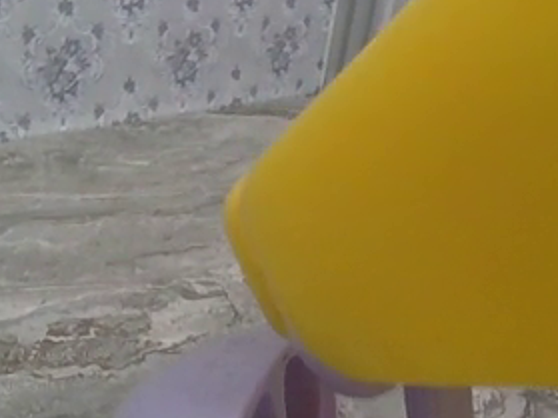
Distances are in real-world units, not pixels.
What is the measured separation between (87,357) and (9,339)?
3.8 cm

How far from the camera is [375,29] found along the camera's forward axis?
0.81 m

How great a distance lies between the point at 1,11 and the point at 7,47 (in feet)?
0.08

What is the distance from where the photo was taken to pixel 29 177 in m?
0.54

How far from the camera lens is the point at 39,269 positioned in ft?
1.45

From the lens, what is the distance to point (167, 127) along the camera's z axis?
25.51 inches

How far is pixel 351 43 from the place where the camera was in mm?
822

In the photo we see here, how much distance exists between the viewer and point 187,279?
1.490ft

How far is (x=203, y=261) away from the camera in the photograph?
0.47 m

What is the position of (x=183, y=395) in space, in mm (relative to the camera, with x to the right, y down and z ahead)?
(-7, 15, 62)

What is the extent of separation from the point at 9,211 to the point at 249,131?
0.23m

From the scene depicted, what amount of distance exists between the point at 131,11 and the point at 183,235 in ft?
0.75

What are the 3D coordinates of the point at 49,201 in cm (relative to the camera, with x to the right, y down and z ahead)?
(-14.0, -0.4, 50.9)

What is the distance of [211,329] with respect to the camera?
0.41 metres

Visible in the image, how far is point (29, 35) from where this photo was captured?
0.59 meters

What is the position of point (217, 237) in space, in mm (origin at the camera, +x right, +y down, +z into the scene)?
(-38, 18, 503)
